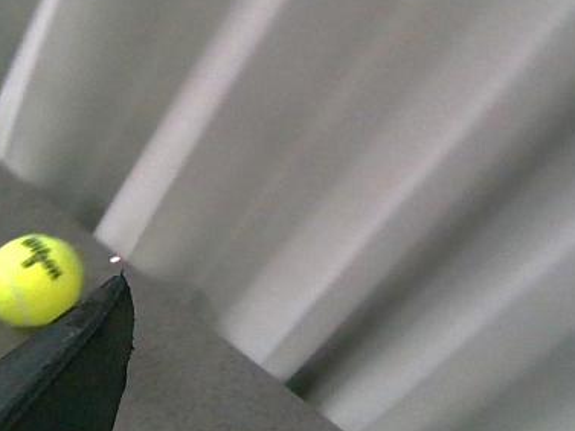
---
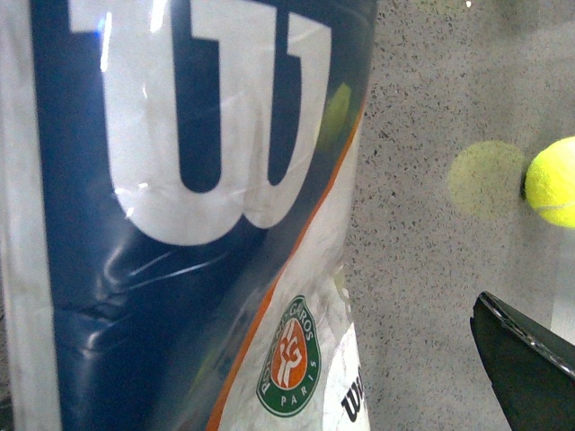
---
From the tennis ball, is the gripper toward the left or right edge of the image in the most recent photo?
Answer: left
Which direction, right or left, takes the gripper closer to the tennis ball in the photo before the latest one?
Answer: left
